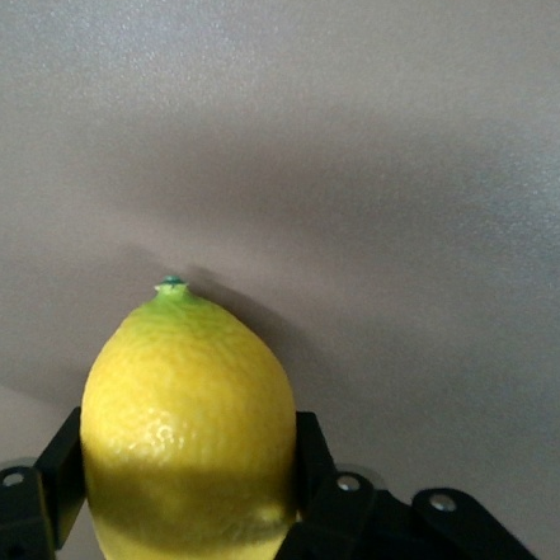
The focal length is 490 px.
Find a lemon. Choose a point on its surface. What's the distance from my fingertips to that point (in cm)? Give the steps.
Where the fingertips would meet: pixel (194, 446), depth ≈ 16.4 cm
Lemon: pixel (188, 417), depth ≈ 11.5 cm
Ahead = object depth - fingertip depth = 11.5 - 16.4 = -4.9 cm
Right of the fingertips ≈ 0.2 cm
Down from the fingertips ≈ -2.6 cm
Distance = √(ahead² + right² + down²) = √((-4.9)² + 0.2² + (-2.6)²) = 5.6 cm
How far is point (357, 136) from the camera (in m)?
0.139
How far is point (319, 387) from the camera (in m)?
0.162
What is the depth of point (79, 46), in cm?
13.8
